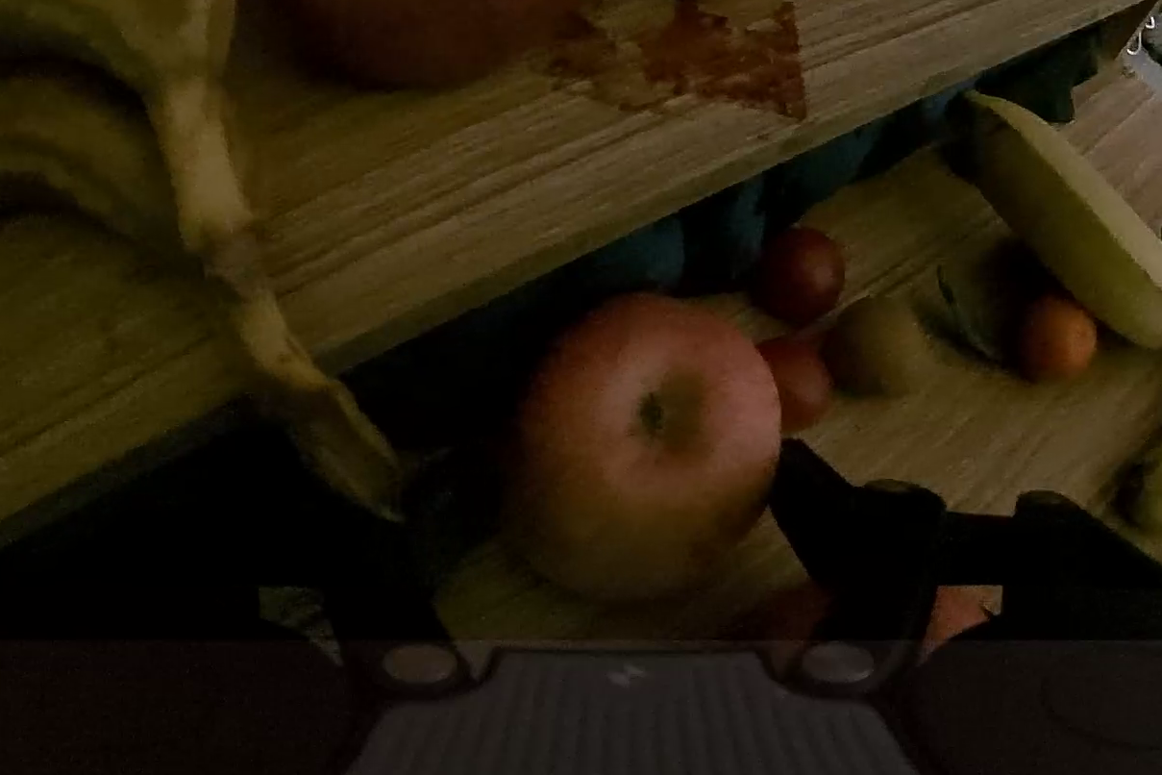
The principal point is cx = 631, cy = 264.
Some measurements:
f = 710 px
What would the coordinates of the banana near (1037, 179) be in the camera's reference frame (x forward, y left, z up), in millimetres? [175, -115, 29]
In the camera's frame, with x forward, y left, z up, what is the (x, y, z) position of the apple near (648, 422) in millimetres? [133, -4, -26]
